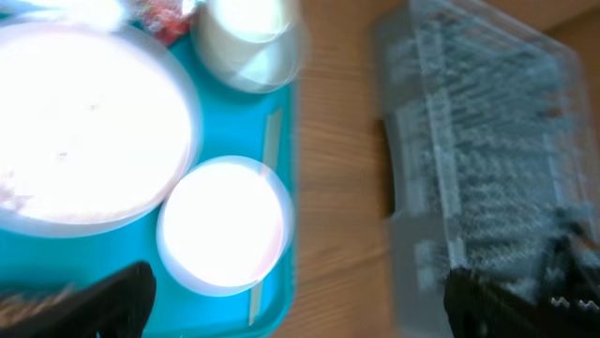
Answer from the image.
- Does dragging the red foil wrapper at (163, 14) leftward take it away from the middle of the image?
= yes
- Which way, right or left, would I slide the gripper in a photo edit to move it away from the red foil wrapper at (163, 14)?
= right
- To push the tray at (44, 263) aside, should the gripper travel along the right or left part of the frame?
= left
